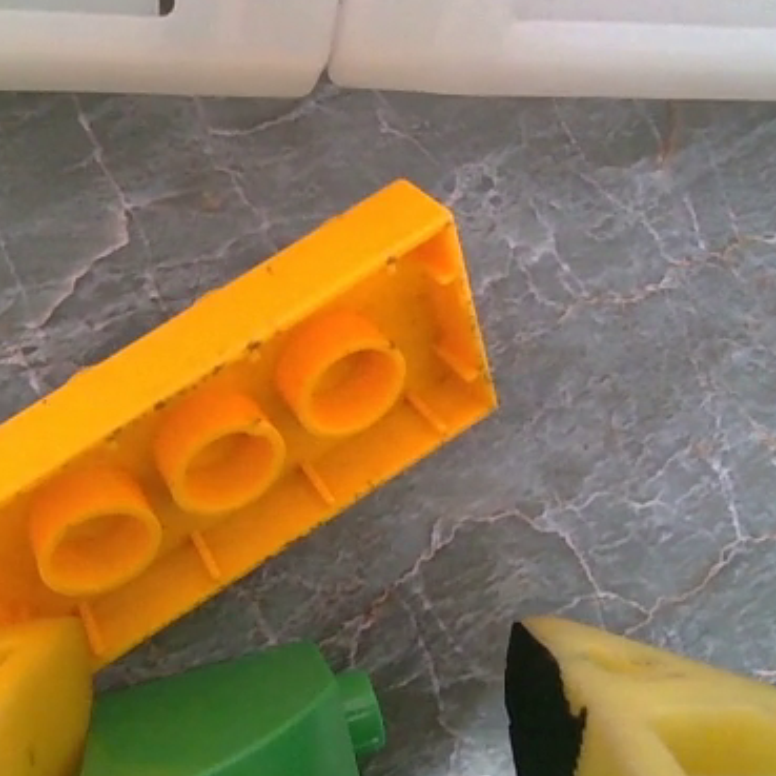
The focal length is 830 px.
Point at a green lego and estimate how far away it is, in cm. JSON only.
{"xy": [232, 758], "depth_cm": 7.8}
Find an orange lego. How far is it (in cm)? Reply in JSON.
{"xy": [192, 453], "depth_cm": 8.2}
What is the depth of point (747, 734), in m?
0.07
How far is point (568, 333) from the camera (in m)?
0.12
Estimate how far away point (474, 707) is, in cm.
11.1
